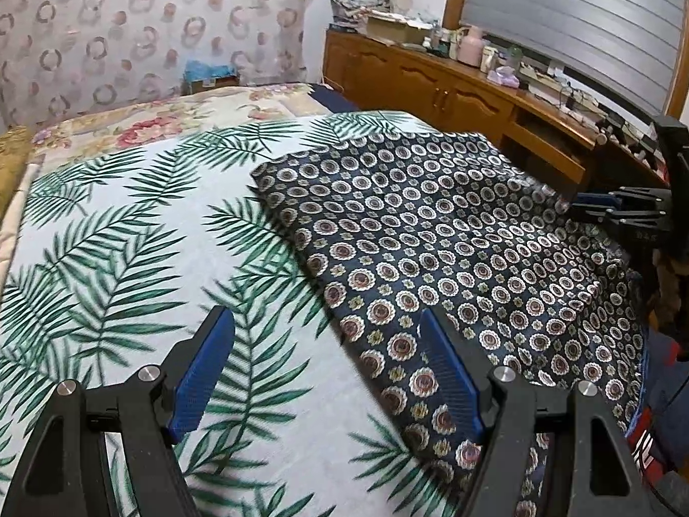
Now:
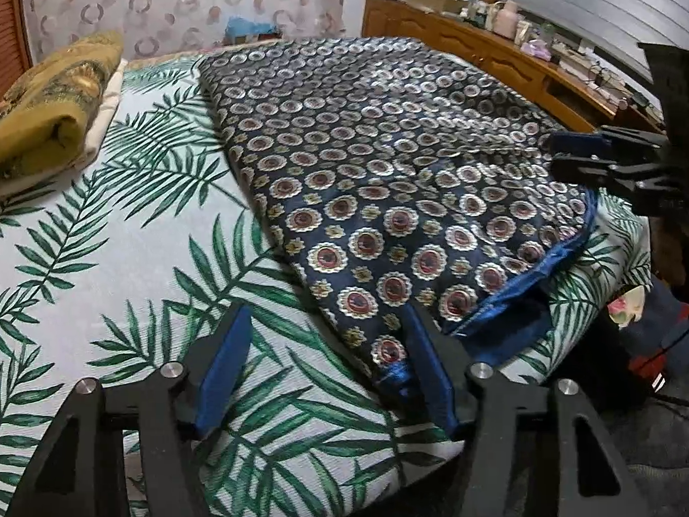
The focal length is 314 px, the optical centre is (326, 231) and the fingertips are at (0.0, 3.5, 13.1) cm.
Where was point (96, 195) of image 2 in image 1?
out of view
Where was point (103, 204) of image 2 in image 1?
[4, 408]
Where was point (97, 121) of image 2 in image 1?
out of view
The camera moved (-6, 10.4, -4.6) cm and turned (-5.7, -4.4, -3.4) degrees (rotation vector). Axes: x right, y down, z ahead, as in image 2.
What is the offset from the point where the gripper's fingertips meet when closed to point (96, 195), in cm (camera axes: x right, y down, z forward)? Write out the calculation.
Match in image 1: out of view, so can't triangulate
Depth ~ 16.0 cm
Right of the camera ~ -14.6 cm
Down from the camera ~ -2.3 cm
From the fingertips = (right, down, depth) - fingertips = (-14.6, -2.3, 16.0) - (0.0, 3.5, 13.1) = (-14.6, -5.8, 2.9) cm
Between the fingers? no
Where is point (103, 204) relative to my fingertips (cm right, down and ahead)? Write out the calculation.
Match in image 1: (4, 408)
Lens distortion: too large to triangulate
Depth ~ 15.5 cm
Right of the camera ~ -13.5 cm
Down from the camera ~ -1.7 cm
From the fingertips = (right, down, depth) - fingertips = (-13.5, -1.7, 15.5) - (0.0, 3.5, 13.1) = (-13.5, -5.2, 2.4) cm
Between the fingers? no
